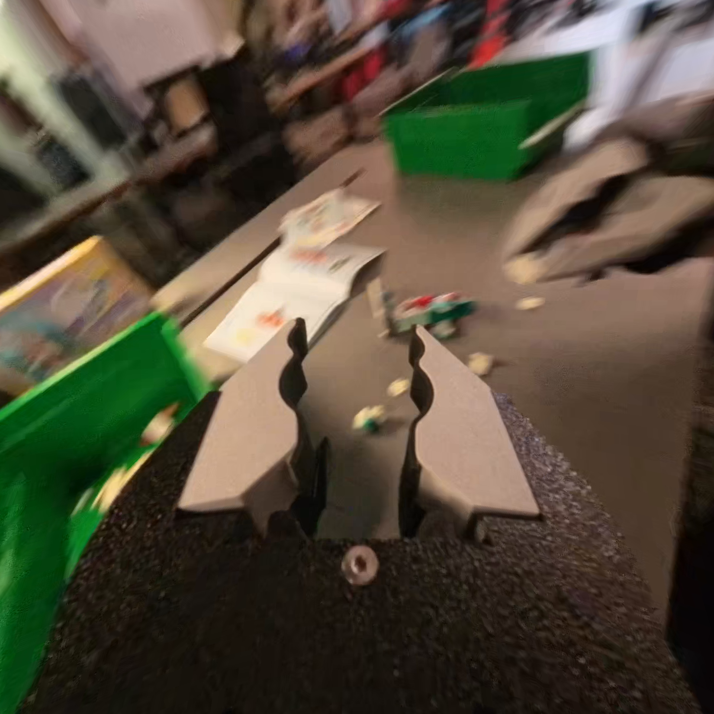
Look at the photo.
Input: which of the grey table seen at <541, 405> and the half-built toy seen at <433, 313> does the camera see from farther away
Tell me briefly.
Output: My answer is the half-built toy.
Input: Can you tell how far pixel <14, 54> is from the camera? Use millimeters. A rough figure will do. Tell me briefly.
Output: I'd estimate 3856 millimetres.
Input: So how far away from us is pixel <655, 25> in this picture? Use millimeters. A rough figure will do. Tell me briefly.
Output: Depth: 930 millimetres.
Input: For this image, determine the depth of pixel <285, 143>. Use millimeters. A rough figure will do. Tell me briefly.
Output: 2069 millimetres or so.
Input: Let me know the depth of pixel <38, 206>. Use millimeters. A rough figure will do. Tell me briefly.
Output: Around 2049 millimetres.
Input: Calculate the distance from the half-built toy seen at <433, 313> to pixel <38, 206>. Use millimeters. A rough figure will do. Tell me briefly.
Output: ~3012 millimetres
